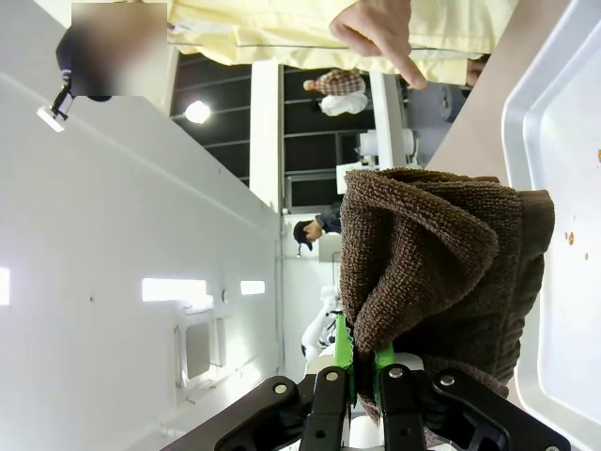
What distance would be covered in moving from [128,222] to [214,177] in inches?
65.48

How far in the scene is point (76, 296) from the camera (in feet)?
5.554

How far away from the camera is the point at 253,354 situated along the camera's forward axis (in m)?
4.506

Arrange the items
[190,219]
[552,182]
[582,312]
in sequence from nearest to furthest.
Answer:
[582,312] < [552,182] < [190,219]

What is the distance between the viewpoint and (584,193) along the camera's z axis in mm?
227

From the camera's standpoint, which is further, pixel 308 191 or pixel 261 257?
pixel 308 191

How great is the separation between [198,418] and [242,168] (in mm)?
4347

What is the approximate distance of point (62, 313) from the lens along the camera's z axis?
1559 millimetres

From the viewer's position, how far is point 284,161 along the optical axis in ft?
20.612

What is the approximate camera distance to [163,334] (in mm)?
2563

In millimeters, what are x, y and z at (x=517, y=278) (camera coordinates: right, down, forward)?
(91, 17, 119)

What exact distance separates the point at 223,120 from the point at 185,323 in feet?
14.490

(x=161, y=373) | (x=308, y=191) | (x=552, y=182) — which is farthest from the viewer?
(x=308, y=191)

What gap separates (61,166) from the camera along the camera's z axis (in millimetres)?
1613

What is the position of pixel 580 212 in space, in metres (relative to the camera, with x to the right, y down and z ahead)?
(0.262, -0.021, 0.236)

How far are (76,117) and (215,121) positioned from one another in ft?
15.429

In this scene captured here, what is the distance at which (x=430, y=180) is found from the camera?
0.397ft

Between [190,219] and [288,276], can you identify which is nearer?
[190,219]

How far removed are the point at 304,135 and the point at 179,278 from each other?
167.21 inches

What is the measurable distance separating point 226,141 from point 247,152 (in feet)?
1.535

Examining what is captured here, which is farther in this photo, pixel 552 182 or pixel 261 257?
pixel 261 257

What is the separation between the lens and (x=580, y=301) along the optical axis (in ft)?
0.770

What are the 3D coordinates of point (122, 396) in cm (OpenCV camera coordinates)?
(-116.8, 108.7, 193.8)
